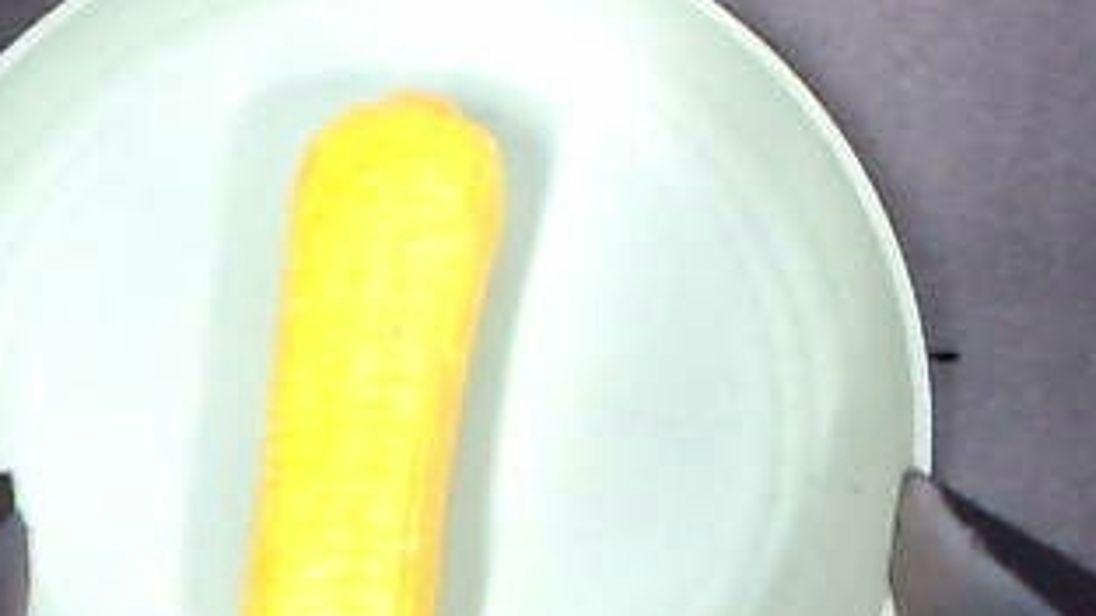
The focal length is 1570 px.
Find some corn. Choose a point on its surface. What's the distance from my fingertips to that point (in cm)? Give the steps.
Where the fingertips would meet: pixel (461, 513), depth ≈ 13.4 cm
Corn: pixel (400, 194), depth ≈ 28.3 cm
Ahead = object depth - fingertip depth = 28.3 - 13.4 = 14.9 cm
Right of the fingertips ≈ -1.1 cm
Down from the fingertips ≈ -2.9 cm
Distance = √(ahead² + right² + down²) = √(14.9² + (-1.1)² + (-2.9)²) = 15.2 cm
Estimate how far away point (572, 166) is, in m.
0.321
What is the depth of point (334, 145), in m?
0.290
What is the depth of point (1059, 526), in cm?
30.3
